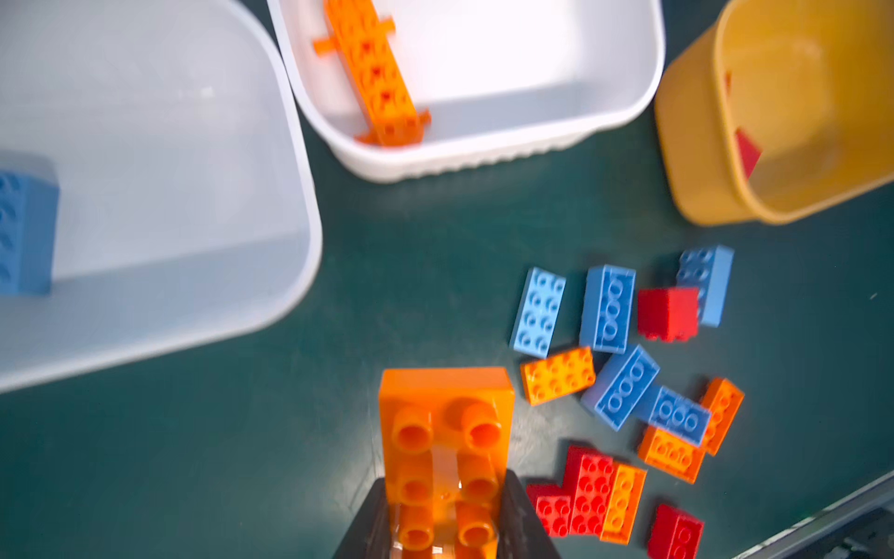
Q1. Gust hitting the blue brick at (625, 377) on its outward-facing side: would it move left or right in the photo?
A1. Left

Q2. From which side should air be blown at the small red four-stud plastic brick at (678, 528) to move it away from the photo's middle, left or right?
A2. Left

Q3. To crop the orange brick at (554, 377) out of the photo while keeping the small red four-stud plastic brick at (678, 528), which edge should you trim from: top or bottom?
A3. Top

